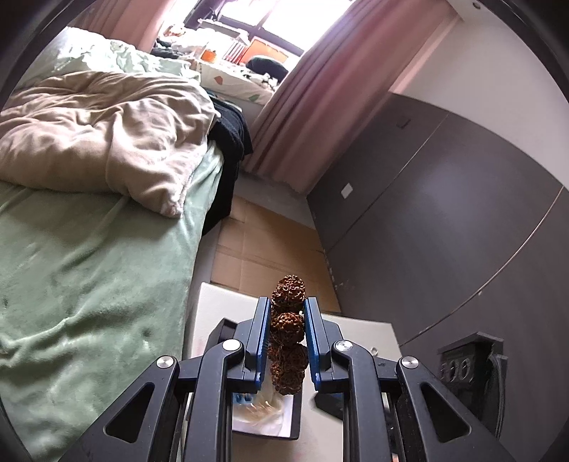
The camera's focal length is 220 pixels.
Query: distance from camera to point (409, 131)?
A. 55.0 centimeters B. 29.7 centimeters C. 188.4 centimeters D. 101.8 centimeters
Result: D
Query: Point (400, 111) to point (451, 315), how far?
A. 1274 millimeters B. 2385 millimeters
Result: A
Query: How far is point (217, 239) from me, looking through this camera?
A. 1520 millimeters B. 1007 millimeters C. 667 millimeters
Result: B
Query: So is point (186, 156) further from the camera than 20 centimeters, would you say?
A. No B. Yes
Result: B
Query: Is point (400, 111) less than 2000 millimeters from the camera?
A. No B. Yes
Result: B
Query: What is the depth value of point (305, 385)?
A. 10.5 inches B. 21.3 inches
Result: A
